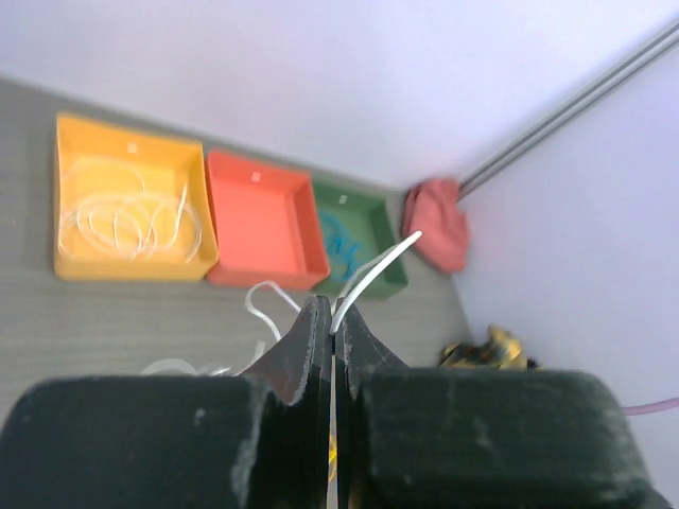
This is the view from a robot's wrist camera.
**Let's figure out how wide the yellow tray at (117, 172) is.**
18.6cm wide.

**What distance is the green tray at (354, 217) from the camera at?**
Depth: 85.5cm.

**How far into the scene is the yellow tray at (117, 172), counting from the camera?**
58.4cm.

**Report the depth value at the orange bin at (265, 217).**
Its depth is about 71.4cm.

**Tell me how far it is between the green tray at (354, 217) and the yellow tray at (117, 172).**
Around 44.0cm.

